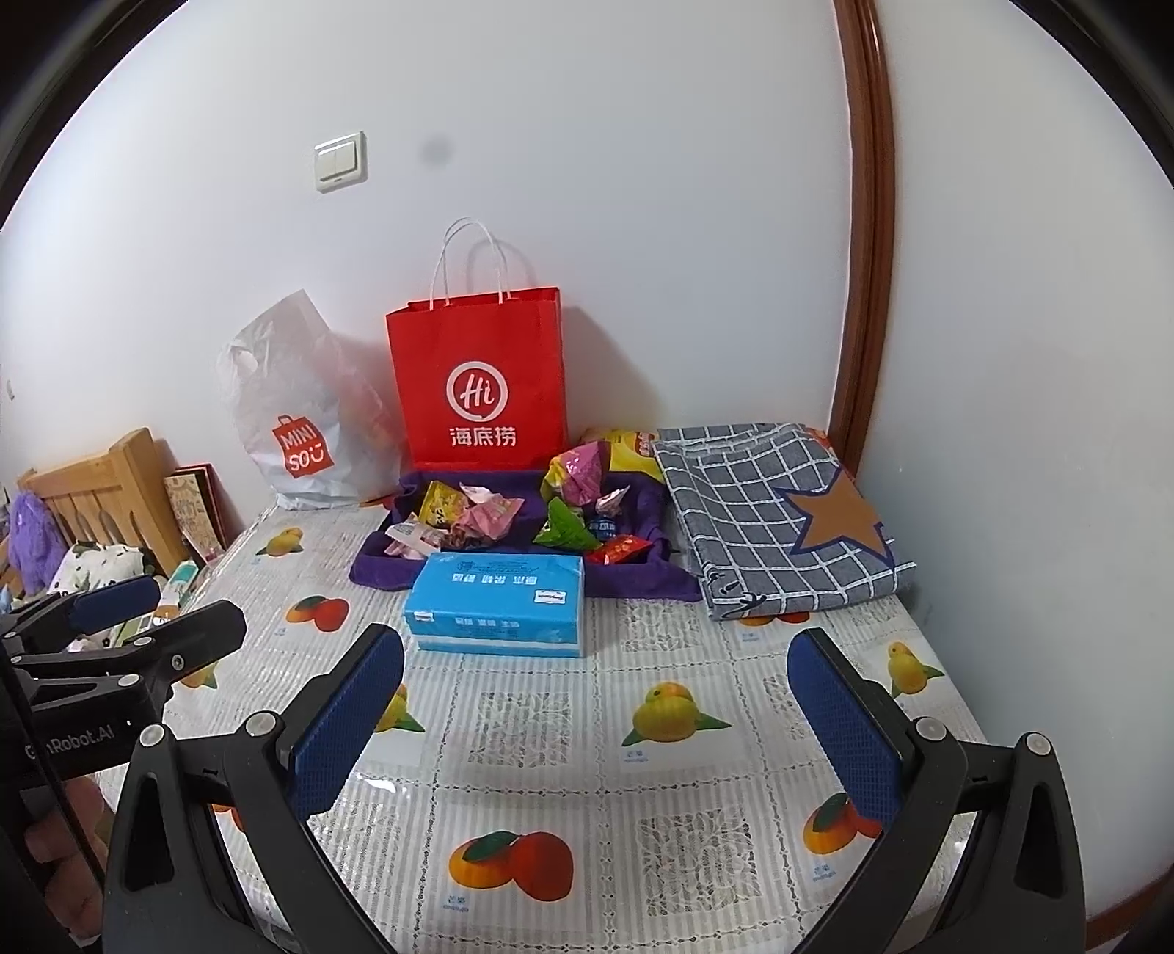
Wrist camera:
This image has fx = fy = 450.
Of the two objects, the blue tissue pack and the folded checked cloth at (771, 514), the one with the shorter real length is the blue tissue pack.
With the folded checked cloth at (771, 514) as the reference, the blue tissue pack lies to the left in the picture.
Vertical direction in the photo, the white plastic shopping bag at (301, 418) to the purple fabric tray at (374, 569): down.
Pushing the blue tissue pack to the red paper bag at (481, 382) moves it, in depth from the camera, farther
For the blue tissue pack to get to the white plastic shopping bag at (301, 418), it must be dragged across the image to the left.
